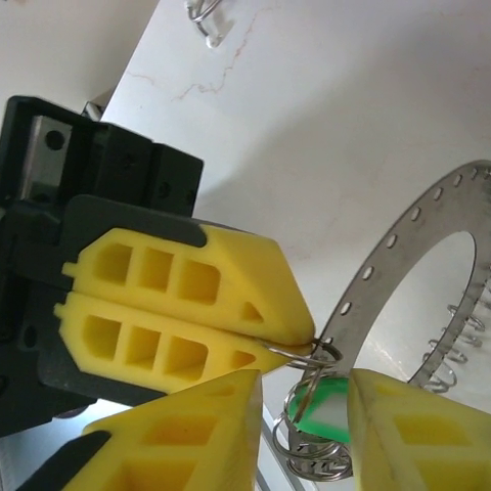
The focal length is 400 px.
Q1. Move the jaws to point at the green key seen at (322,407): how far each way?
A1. right 0.2 inches; down 0.6 inches

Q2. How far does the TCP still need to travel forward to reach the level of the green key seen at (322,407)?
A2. 0.3 inches

